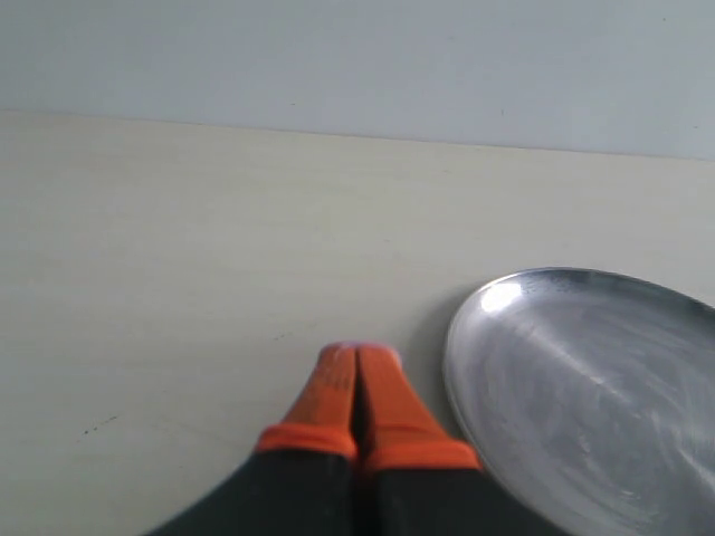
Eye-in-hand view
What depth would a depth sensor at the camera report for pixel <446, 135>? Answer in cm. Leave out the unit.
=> 70.8
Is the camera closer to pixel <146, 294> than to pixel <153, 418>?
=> nope
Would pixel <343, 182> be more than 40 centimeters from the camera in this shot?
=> yep
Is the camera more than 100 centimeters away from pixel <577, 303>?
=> nope
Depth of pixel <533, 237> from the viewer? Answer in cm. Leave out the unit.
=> 52.7
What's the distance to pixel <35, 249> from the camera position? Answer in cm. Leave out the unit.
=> 44.1
